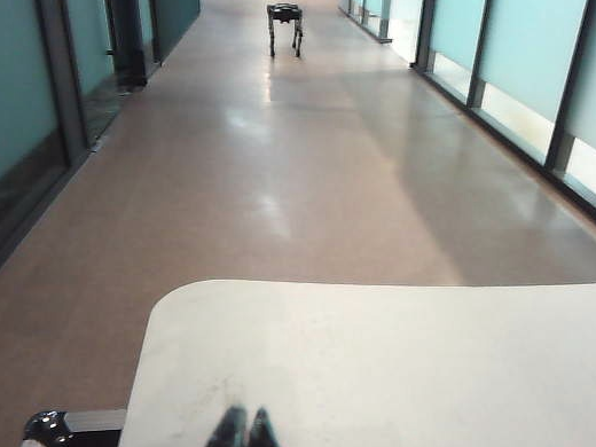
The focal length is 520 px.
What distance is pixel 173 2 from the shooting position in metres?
4.36

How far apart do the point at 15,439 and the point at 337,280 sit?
3.087 ft

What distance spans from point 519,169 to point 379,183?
72.7 centimetres

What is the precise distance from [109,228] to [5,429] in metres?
0.87

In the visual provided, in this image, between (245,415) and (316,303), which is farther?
(316,303)

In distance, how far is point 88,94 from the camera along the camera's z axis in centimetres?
256.8

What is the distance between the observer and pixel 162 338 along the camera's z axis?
1.153 ft

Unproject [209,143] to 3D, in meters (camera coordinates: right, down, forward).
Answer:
(-0.456, -0.409, 2.669)

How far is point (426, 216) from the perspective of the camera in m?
2.04

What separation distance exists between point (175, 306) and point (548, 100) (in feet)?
7.82

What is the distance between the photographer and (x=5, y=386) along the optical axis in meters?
1.22

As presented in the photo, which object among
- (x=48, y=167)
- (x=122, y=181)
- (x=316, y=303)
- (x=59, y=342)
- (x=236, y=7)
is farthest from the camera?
(x=236, y=7)

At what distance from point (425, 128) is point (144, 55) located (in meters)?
1.90

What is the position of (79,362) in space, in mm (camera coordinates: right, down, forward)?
(-541, 345, 1297)

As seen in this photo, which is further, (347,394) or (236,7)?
(236,7)

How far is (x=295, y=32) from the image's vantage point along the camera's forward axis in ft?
15.82

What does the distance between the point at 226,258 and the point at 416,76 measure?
2912 mm

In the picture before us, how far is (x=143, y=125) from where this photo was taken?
2.87 metres

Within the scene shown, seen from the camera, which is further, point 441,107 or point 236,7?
point 236,7

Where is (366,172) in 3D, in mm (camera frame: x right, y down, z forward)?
(315, -236, 2396)

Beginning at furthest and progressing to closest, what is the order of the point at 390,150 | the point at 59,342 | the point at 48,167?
the point at 390,150
the point at 48,167
the point at 59,342

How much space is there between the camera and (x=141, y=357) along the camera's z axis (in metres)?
0.34

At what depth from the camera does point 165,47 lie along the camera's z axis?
13.680ft
